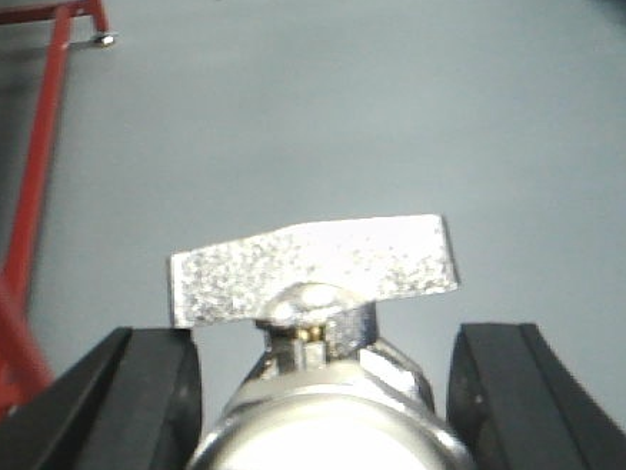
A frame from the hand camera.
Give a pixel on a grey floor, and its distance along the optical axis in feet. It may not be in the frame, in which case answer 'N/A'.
(445, 72), 6.7 ft
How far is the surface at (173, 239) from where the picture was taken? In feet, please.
5.4 ft
